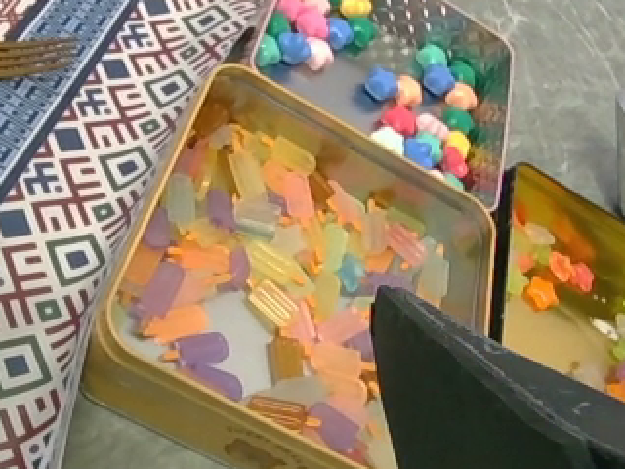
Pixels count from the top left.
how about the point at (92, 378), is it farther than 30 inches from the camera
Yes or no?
No
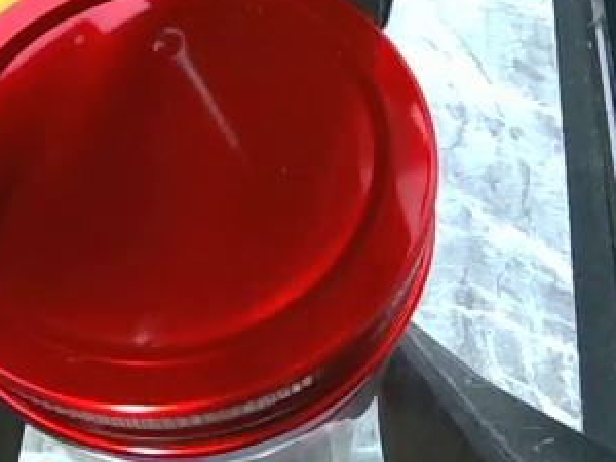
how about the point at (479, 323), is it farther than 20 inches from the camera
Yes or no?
No
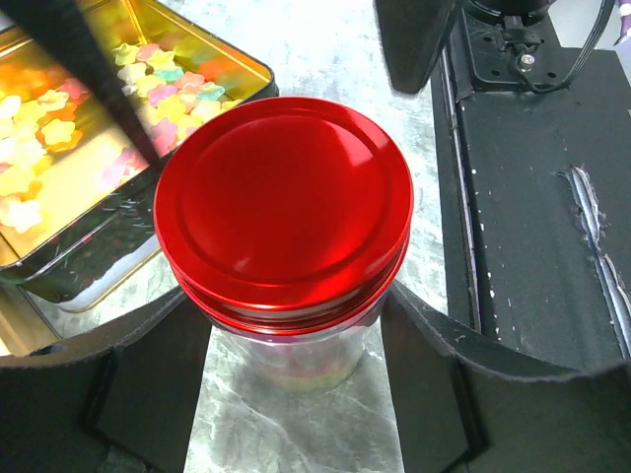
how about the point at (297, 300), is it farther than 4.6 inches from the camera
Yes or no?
No
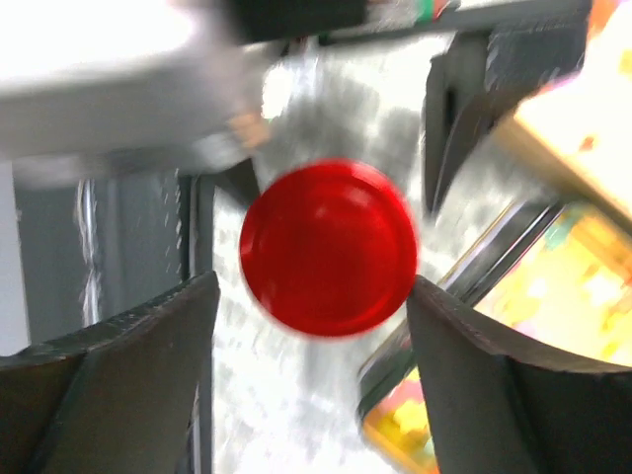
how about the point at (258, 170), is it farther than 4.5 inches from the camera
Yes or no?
Yes
